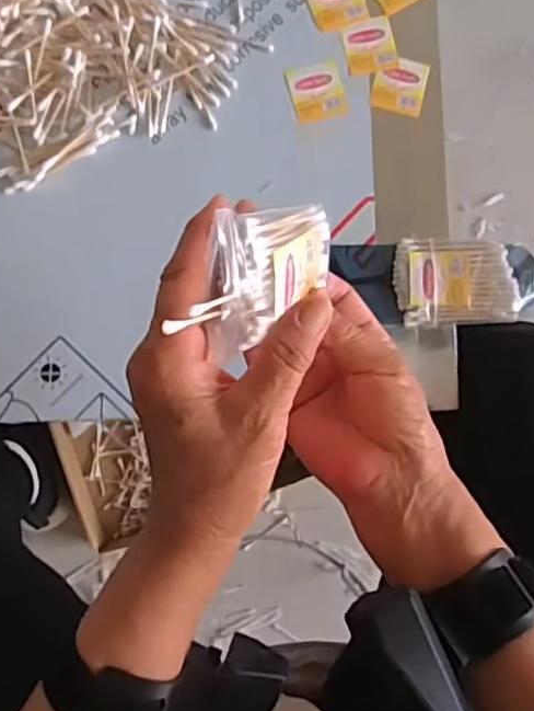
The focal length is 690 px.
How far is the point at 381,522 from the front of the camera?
1.093ft

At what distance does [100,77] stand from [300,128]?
0.150 m

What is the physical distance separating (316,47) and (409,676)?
1.426 ft

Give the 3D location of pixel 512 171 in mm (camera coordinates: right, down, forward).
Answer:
(379, -283, 1070)

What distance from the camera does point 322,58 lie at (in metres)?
0.523

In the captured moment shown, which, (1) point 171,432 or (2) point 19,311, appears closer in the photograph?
(1) point 171,432

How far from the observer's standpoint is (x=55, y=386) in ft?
1.581

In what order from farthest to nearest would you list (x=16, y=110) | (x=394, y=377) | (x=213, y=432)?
1. (x=16, y=110)
2. (x=394, y=377)
3. (x=213, y=432)

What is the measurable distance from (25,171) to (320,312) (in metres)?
0.302

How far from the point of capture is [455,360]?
1.647 ft

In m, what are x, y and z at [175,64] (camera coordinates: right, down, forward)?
(-0.067, -0.213, 0.509)

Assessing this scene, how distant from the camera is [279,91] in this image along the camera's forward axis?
0.518 m

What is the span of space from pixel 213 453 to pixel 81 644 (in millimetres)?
98

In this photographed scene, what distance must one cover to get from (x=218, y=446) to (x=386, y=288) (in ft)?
0.897

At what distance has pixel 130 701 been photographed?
270 millimetres

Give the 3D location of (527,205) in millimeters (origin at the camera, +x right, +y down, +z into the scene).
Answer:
(406, -233, 1079)

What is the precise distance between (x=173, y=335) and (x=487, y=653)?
0.659ft

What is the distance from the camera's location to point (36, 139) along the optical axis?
48.9 centimetres

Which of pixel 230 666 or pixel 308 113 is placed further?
pixel 308 113

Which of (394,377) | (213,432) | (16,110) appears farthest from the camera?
(16,110)

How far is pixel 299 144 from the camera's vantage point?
0.518 m

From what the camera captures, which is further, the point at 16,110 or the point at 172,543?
the point at 16,110

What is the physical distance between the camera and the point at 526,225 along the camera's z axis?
3.565ft
